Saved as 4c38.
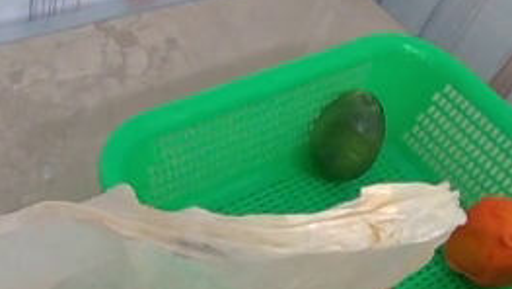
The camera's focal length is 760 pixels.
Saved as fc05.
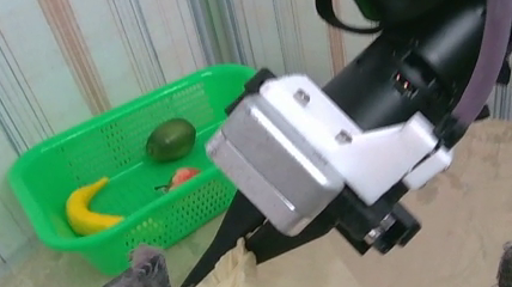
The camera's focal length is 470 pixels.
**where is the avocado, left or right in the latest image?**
left

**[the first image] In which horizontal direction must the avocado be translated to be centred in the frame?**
left

